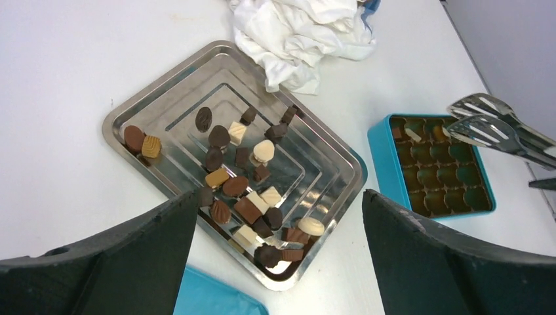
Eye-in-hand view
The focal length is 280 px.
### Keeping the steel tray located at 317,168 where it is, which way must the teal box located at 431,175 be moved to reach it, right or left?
Left.

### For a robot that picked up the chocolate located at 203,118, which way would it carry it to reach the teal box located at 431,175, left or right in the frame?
Right.

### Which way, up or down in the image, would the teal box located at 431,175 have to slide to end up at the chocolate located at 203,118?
Up.

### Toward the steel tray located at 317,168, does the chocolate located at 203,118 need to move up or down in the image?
Down.

